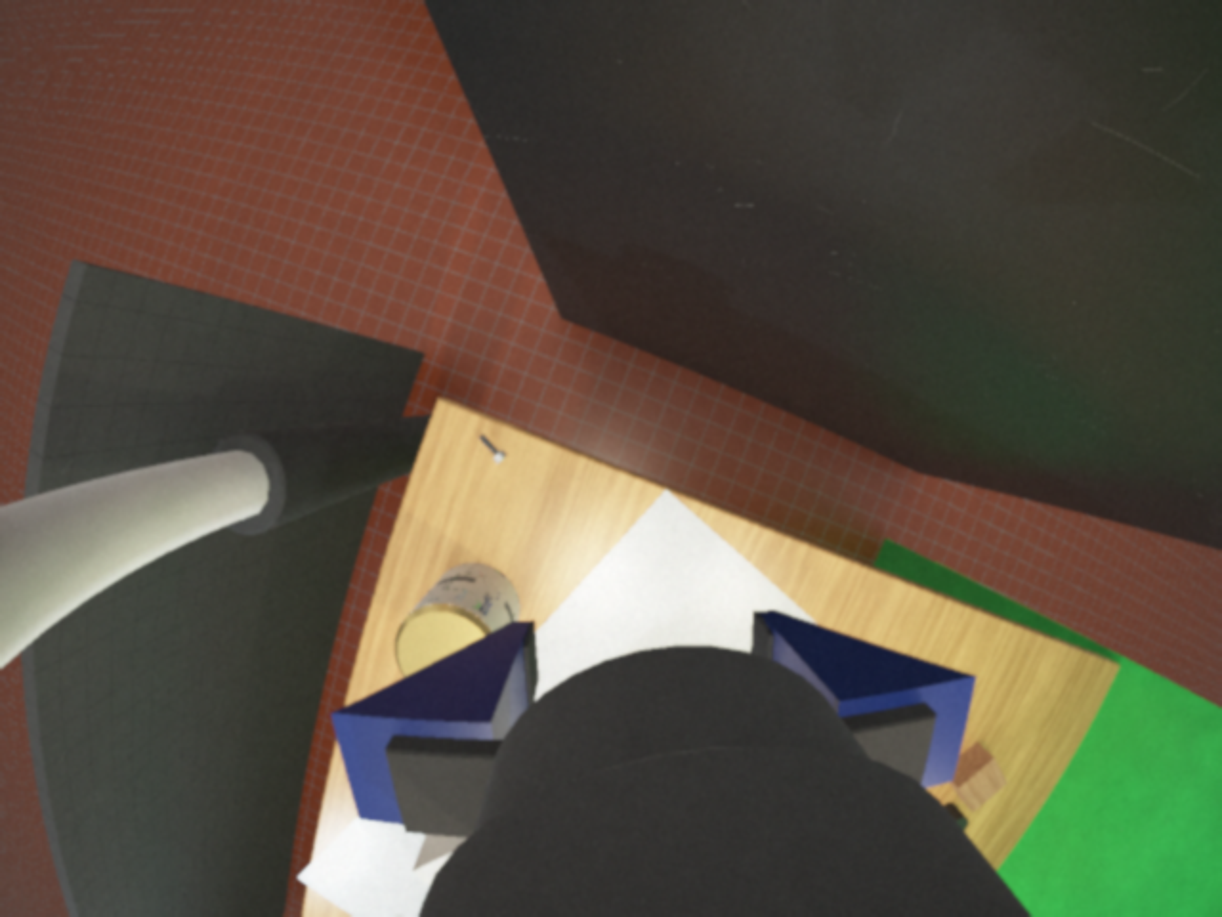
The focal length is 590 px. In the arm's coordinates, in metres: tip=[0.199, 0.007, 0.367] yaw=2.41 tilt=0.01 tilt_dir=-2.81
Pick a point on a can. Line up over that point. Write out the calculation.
Can: pixel (455, 614)
Going straight down, the gripper lands at: (613, 486)
Offset right in the image ≈ -0.106 m
Offset up in the image ≈ -0.063 m
Image right, in the arm's axes = (cos(yaw), sin(yaw)) = (cos(2.41), sin(2.41)) = (-0.744, 0.668)
Image up, in the arm's axes = (-sin(yaw), cos(yaw)) = (-0.668, -0.744)
Move = offset right * image right + offset up * image up = -0.106 * (-0.744, 0.668) + (-0.063) * (-0.668, -0.744) = (0.121, -0.024) m
Target = tip + move = (0.199, 0.007) + (0.121, -0.024) = (0.320, -0.017) m
Distance to move = sqrt(0.121^2 + (-0.024)^2) = 0.123 m
Already lined up (within 0.02 m)? 0.123 >= 0.02, so no
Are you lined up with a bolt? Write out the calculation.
Bolt: pixel (493, 449)
Going straight down, the gripper lands at: (613, 486)
Offset right in the image ≈ -0.092 m
Offset up in the image ≈ 0.033 m
Image right, in the arm's axes = (cos(yaw), sin(yaw)) = (cos(2.41), sin(2.41)) = (-0.744, 0.668)
Image up, in the arm's axes = (-sin(yaw), cos(yaw)) = (-0.668, -0.744)
Move = offset right * image right + offset up * image up = -0.092 * (-0.744, 0.668) + 0.033 * (-0.668, -0.744) = (0.046, -0.086) m
Target = tip + move = (0.199, 0.007) + (0.046, -0.086) = (0.245, -0.079) m
Distance to move = sqrt(0.046^2 + (-0.086)^2) = 0.098 m
Lined up (within 0.02 m)? 0.098 >= 0.02, so no
